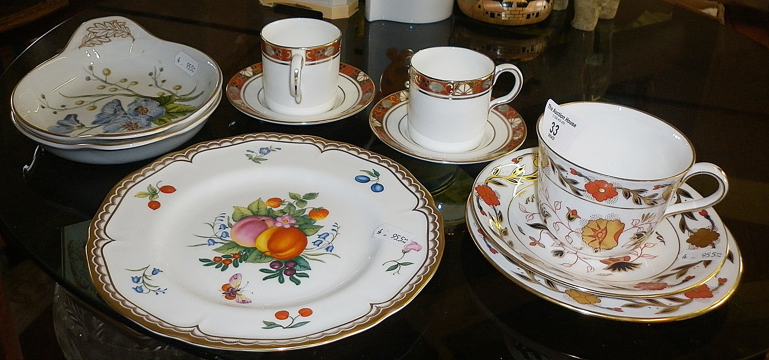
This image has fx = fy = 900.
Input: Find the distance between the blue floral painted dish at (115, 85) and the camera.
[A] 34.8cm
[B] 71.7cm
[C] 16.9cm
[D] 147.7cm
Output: [B]
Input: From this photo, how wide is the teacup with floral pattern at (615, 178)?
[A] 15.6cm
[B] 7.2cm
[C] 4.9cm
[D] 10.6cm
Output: [D]
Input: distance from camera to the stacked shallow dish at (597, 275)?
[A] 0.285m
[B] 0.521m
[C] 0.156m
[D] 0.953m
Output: [B]
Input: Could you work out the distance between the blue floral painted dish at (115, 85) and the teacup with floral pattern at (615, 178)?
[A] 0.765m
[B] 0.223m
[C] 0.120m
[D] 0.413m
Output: [D]
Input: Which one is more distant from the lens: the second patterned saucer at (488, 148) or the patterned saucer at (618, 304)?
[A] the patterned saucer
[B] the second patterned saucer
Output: [B]
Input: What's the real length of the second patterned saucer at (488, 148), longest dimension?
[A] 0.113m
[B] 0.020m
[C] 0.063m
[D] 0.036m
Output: [A]
